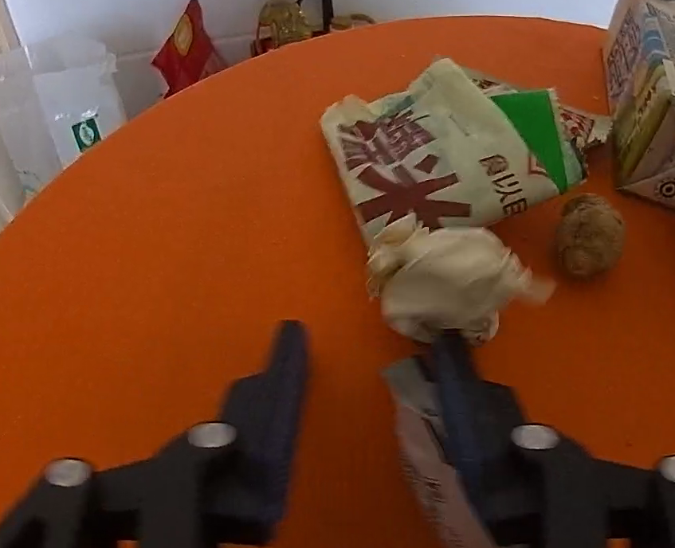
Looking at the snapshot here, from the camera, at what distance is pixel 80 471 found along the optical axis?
0.220ft

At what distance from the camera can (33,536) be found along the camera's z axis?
0.06 m

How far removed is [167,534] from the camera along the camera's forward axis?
5.7 centimetres

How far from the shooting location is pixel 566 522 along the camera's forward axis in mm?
56

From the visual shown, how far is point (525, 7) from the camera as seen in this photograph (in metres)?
0.71

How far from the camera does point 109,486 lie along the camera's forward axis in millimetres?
68

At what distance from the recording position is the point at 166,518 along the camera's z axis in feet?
0.20
